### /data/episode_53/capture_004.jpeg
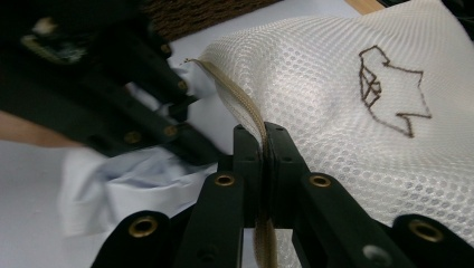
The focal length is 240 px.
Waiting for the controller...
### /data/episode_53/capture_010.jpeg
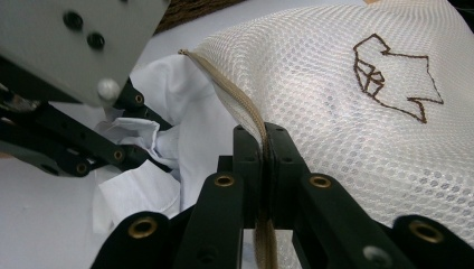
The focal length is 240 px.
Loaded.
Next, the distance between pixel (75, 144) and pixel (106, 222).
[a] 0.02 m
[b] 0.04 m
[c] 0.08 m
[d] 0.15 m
[c] 0.08 m
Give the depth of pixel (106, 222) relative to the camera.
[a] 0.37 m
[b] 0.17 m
[b] 0.17 m
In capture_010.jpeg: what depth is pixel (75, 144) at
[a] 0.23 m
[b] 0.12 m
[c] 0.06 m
[b] 0.12 m
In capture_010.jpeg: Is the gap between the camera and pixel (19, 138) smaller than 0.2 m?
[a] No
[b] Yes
[b] Yes
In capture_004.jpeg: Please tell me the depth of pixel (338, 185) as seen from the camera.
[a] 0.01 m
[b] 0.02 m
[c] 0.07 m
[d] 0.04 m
[c] 0.07 m
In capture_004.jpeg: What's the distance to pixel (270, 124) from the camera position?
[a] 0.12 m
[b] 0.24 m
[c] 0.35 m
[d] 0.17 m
[a] 0.12 m
